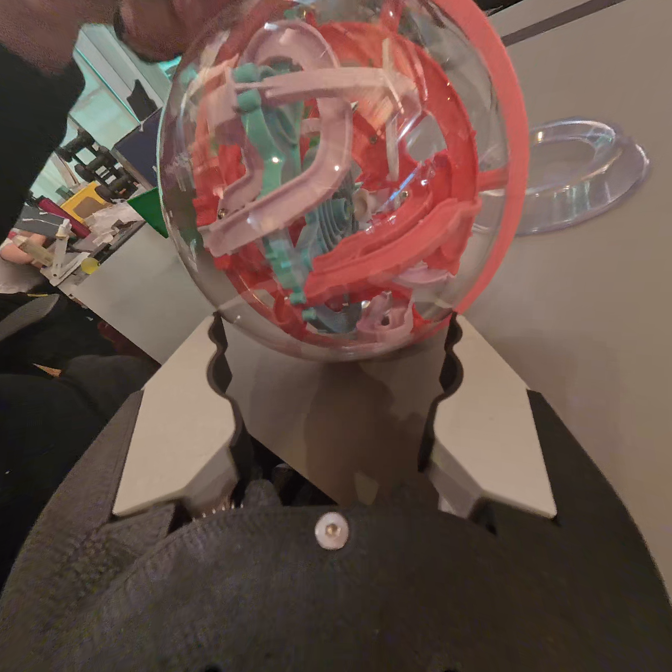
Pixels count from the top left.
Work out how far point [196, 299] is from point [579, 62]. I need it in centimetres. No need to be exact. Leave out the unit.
48

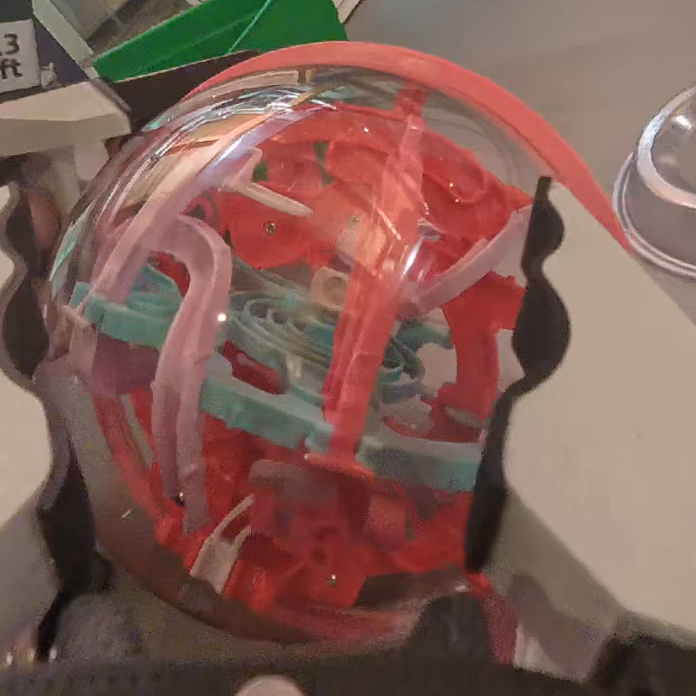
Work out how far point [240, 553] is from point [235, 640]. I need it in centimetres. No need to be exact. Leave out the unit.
13

